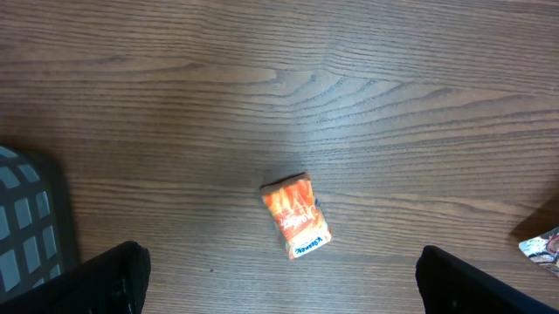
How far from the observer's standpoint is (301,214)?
0.905ft

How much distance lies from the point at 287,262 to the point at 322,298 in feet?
0.202

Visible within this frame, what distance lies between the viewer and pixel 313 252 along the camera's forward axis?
1.042ft

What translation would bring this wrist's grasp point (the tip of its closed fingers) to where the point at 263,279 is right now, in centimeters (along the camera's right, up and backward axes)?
(-1.9, -10.3, -22.3)

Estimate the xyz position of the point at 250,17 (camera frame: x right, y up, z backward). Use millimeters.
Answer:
(-30, 139, -278)

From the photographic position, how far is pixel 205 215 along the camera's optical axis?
30.3 centimetres

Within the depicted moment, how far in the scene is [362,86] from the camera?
0.296 meters

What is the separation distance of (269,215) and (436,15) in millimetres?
272

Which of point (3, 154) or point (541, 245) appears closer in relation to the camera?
point (3, 154)

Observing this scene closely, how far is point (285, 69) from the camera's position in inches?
11.33

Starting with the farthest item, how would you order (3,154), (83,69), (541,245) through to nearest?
(541,245)
(83,69)
(3,154)

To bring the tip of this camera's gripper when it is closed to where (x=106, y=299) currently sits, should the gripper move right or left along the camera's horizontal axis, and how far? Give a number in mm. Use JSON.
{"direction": "left", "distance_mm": 48}

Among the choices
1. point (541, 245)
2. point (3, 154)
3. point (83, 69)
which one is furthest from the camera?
point (541, 245)

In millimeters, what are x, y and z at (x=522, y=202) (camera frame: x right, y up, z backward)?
(282, -52, -327)

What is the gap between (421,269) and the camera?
0.094 m

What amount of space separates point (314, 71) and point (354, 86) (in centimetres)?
4.4

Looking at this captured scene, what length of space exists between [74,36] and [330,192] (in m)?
0.299

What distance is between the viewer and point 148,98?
283mm

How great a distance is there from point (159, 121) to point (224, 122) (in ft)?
0.216

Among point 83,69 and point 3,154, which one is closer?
point 3,154

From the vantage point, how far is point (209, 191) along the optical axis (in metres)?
0.300

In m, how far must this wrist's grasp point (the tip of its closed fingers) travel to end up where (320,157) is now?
0.215

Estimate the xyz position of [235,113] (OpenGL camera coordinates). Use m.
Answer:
(-0.046, 0.045, -0.291)

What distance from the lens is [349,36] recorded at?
28.7 centimetres

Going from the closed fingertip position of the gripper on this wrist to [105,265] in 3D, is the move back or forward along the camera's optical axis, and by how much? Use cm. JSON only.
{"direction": "back", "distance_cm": 2.0}

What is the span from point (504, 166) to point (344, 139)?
189 mm
